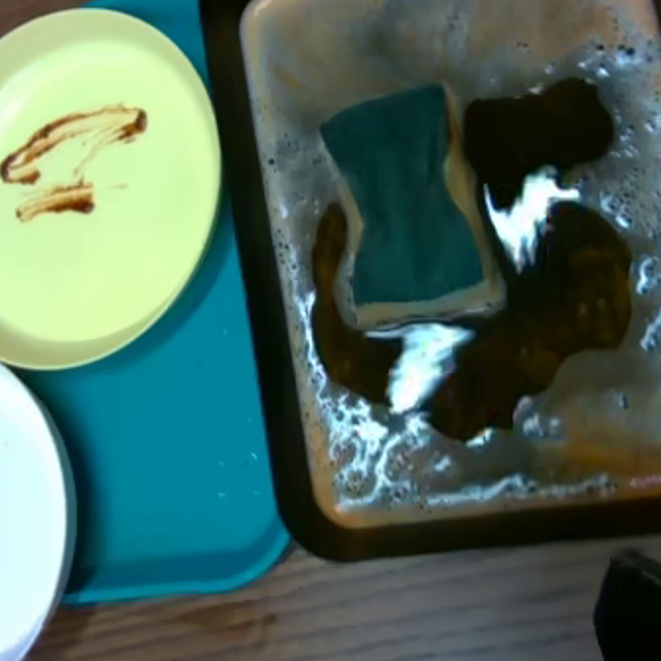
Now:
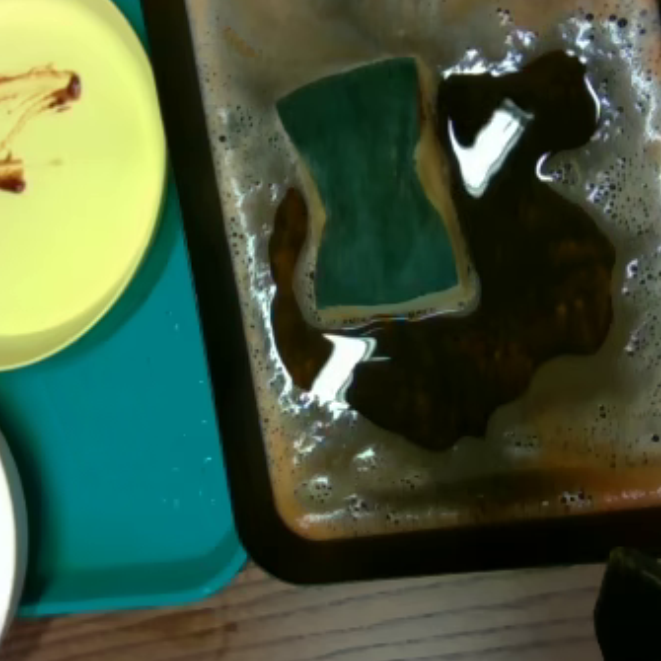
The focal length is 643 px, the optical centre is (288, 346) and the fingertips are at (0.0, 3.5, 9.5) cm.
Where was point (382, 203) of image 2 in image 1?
[413, 209]
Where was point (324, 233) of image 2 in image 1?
[362, 240]
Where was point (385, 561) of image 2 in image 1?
[418, 541]
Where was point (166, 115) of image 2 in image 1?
[223, 141]
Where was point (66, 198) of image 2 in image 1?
[128, 218]
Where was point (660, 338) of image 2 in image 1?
out of view
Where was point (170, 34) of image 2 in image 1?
[228, 72]
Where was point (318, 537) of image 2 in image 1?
[354, 526]
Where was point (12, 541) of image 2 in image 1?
[62, 531]
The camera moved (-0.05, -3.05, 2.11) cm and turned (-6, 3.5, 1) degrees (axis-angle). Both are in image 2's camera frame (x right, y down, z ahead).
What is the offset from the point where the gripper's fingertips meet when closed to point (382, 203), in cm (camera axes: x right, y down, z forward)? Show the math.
Match in image 1: (413, 209)
Lens distortion: small
Without the rotation = (413, 209) rotated by (6, -3.5, -1) degrees = (373, 137)
Shift in y = 137 - 203 = -66 px
Pixels from centre = 137 - 346 = -209 px
Depth = (focal length * move down - pixels from centre * move ahead) / shift = (643 * (-3.05) - (-209) * 2.11) / (-66) = (-1961.15 - (-440.99)) / (-66) = -1520.16 / (-66) = 23.0 cm
Right of the camera = (x - centre x) * depth / focal length = (382 - 288) * 23.0 / 643 = 3.4 cm
Down from the camera = (y - centre y) * depth / focal length = (203 - 346) * 23.0 / 643 = -5.1 cm
Offset = (right, down, depth) - fingertips = (3.4, -5.1, 23.0) - (0.0, 3.5, 9.5) = (3.4, -8.6, 13.5) cm
Between the fingers? no
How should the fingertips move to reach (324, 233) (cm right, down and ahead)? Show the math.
Match in image 1: (362, 240)
Lens distortion: small
Without the rotation = (362, 240) rotated by (6, -3.5, -1) degrees = (321, 169)
Shift in y = 169 - 233 = -64 px
Pixels from centre = 169 - 346 = -177 px
Depth = (focal length * move down - pixels from centre * move ahead) / shift = (643 * (-3.05) - (-177) * 2.11) / (-64) = (-1961.15 - (-373.47)) / (-64) = -1587.68 / (-64) = 24.8 cm
Right of the camera = (x - centre x) * depth / focal length = (324 - 288) * 24.8 / 643 = 1.4 cm
Down from the camera = (y - centre y) * depth / focal length = (233 - 346) * 24.8 / 643 = -4.4 cm
Offset = (right, down, depth) - fingertips = (1.4, -4.4, 24.8) - (0.0, 3.5, 9.5) = (1.4, -7.9, 15.3) cm
Between the fingers? no
